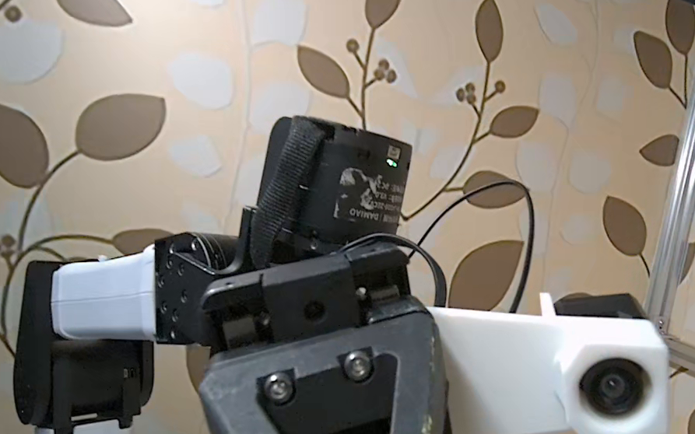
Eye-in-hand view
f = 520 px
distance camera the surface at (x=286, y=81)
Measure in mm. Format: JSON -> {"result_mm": 790}
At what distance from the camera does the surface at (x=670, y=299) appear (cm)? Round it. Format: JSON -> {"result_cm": 89}
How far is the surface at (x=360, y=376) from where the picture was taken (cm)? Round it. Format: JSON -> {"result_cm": 15}
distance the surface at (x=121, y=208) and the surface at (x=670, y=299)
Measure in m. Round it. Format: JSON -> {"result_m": 0.92}
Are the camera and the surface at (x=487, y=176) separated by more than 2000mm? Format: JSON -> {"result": false}
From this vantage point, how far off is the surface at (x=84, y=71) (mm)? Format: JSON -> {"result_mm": 752}
